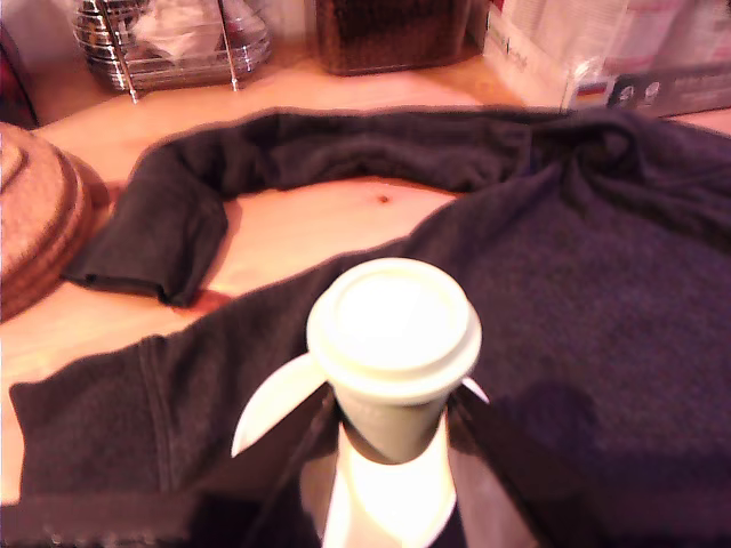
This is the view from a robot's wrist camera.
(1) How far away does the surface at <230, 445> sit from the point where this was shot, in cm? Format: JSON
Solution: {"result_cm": 25.5}
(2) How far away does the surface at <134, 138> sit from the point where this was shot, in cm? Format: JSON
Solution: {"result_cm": 41.7}
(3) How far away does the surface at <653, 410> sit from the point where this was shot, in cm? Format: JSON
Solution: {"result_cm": 28.6}
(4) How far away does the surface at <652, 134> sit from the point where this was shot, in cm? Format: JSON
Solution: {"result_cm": 38.5}
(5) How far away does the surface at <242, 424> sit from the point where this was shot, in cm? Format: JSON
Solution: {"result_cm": 19.4}
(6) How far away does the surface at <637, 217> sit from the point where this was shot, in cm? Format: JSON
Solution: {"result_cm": 38.1}
